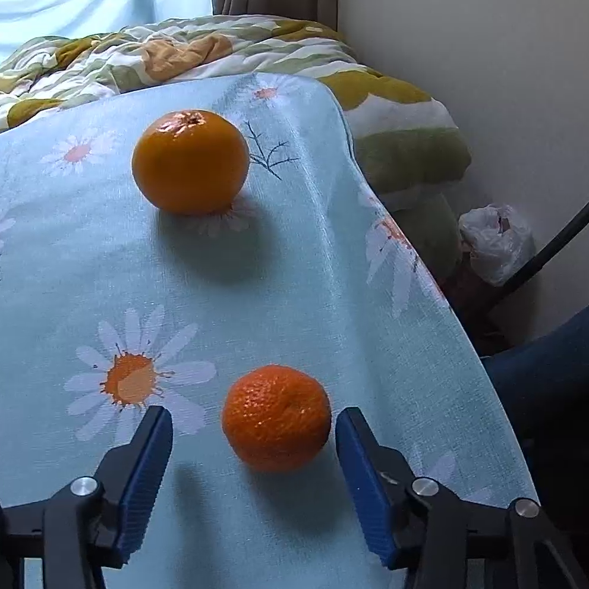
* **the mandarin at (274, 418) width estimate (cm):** 3.4
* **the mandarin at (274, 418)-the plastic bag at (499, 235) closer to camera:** mandarin
